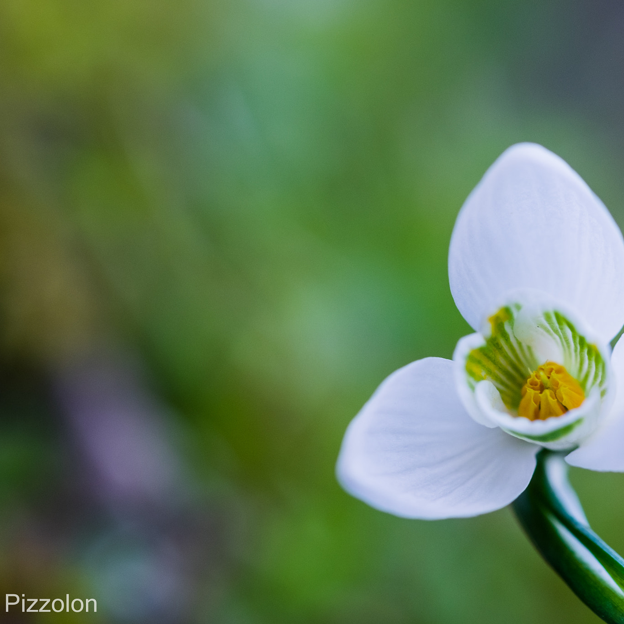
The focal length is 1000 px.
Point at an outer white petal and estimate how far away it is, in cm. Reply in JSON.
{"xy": [540, 242], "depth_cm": 7.3}
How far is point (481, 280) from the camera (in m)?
0.07
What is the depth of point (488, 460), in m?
0.07
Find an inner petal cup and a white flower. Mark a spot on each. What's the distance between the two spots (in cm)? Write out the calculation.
Inner petal cup: at (520, 362), depth ≈ 7.7 cm
White flower: at (528, 359), depth ≈ 7.7 cm
Difference across the image ≈ 0.1 cm
Depth difference = 7.7 − 7.7 = 0.0 cm
Distance = √(difference across the image² + depth difference²) = √(0.1² + 0.0²) = 0.1 cm
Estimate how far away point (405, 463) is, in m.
0.07
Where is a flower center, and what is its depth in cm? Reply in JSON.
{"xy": [550, 393], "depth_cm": 7.4}
